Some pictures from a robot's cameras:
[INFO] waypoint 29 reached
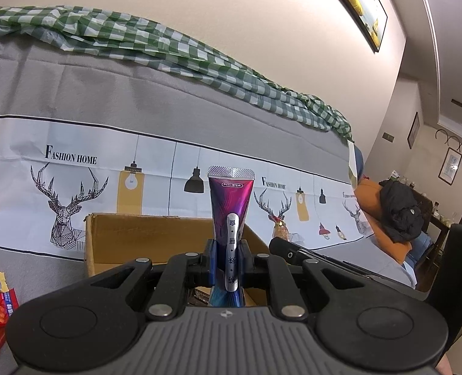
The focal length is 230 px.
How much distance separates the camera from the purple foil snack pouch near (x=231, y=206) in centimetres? It's 12.2 cm away.
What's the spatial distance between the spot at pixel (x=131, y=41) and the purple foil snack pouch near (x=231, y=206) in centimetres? Around 49.3 cm.
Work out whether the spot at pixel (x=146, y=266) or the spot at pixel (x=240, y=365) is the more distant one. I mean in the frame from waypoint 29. The spot at pixel (x=146, y=266) is further.
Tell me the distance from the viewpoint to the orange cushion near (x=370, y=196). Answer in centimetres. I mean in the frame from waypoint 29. Around 117.0 cm.
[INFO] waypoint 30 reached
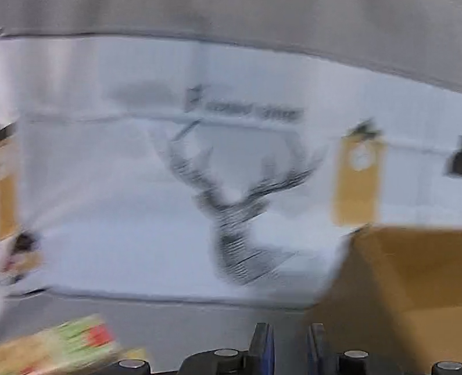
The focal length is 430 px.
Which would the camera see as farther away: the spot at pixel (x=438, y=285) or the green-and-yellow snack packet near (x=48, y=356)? The farther one is the spot at pixel (x=438, y=285).
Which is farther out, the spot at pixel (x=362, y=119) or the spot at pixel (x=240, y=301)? the spot at pixel (x=362, y=119)
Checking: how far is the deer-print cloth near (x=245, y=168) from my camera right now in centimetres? Roughly 49.1 cm from the viewpoint.
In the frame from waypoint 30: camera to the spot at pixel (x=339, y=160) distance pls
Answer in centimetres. 50.5 cm, roughly.
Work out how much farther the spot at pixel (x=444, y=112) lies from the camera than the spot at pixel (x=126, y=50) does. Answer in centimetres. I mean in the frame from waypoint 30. That's about 9.0 cm.
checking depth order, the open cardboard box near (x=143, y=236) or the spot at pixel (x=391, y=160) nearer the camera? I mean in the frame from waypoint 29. Looks like the open cardboard box near (x=143, y=236).
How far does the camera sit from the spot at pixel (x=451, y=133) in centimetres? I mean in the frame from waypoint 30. 53.0 cm, roughly.
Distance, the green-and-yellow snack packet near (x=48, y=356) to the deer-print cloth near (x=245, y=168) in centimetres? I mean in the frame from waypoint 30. Approximately 29.9 cm.
